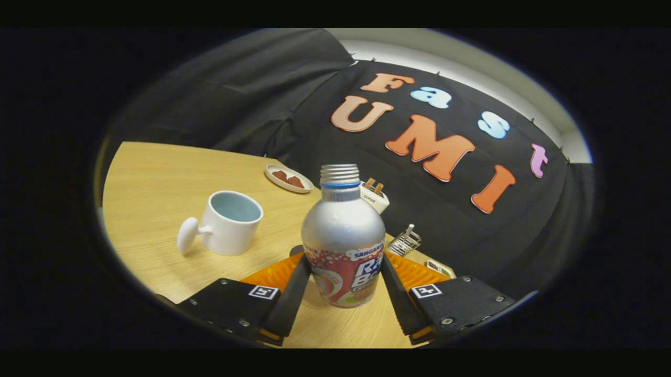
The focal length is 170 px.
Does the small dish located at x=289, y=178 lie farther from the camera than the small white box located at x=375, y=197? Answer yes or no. yes
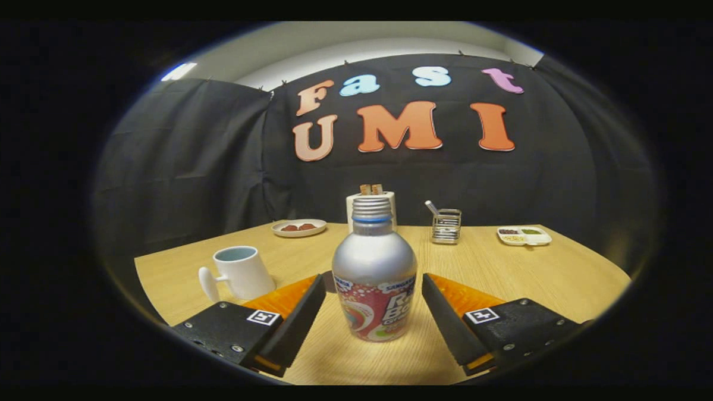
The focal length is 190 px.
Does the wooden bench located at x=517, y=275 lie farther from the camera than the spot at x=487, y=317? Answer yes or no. yes
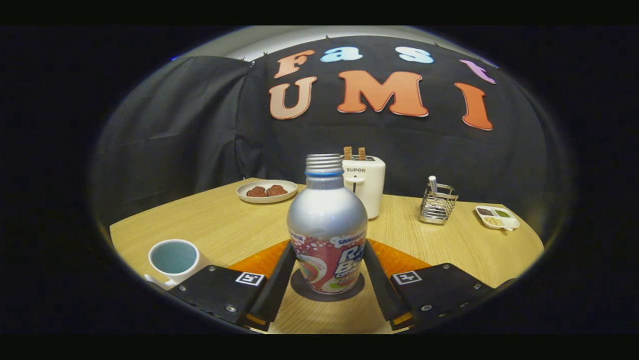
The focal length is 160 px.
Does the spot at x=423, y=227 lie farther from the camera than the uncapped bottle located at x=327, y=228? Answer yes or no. yes
